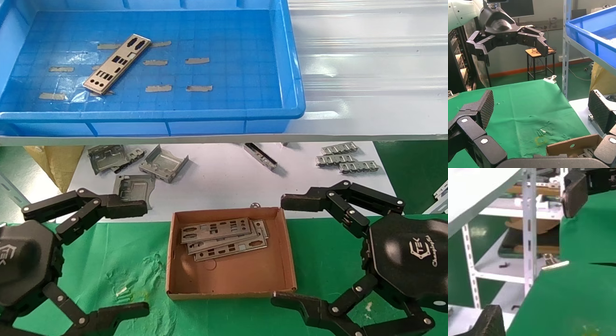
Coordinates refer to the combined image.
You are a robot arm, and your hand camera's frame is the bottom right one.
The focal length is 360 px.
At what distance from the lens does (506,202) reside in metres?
1.745

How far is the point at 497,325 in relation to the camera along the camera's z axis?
5.76 inches

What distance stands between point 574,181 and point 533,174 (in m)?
0.498

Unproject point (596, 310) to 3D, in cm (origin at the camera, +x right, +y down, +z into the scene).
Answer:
(14.3, 13.0, 77.5)

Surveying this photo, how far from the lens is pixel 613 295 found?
0.832 metres

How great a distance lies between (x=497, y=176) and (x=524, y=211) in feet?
0.652

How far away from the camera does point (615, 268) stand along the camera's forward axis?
3.103 ft

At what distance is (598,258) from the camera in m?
1.448

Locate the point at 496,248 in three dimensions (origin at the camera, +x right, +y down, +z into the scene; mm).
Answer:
(-184, -16, 2044)

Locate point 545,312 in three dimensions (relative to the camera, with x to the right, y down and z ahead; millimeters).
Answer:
(31, 132, 778)

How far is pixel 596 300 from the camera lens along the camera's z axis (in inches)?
32.08

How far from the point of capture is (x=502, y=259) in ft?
6.320

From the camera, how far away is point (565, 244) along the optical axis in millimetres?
1497

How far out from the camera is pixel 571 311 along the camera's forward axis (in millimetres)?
778
